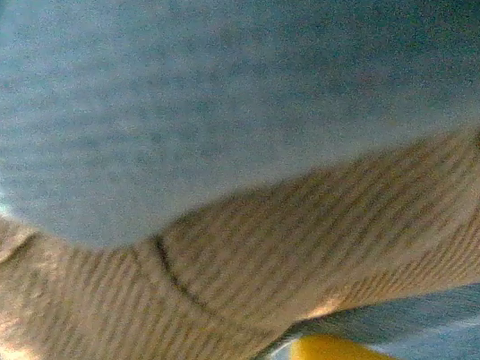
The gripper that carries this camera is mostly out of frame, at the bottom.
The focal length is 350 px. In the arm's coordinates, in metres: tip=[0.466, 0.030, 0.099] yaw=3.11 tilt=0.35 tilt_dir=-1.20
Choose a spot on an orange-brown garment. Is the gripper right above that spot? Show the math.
Orange-brown garment: at (436, 213)
Where the gripper would land: (257, 345)
Offset right in the picture ≈ 0.033 m
Offset up in the picture ≈ 0.039 m
Picture right, in the arm's axes = (cos(yaw), sin(yaw)) = (cos(3.11), sin(3.11)) = (-1.000, 0.032)
Picture up, in the arm's axes = (-sin(yaw), cos(yaw)) = (-0.032, -1.000)
Move = offset right × picture right + offset up × picture up = 0.033 × (-1.000, 0.032) + 0.039 × (-0.032, -1.000) = (-0.034, -0.038) m
New position = tip + move = (0.466, 0.030) + (-0.034, -0.038) = (0.432, -0.008) m
Distance to move = √((-0.034)² + (-0.038)²) = 0.051 m
Lined up (within 0.02 m)? 0.051 ≥ 0.02, so no
